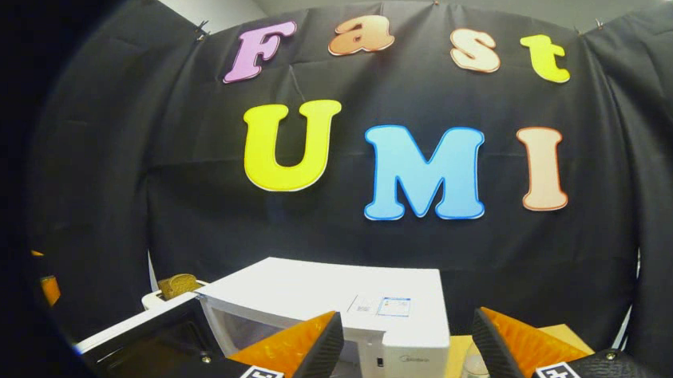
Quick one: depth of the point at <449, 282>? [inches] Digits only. 24.0
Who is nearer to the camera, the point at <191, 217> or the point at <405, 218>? point at <405, 218>
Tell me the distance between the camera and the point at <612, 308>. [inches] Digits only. 15.1
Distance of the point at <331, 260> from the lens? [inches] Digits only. 28.1
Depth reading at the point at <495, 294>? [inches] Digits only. 22.1
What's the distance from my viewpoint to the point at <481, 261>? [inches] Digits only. 23.3
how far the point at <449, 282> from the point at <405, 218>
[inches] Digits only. 9.5
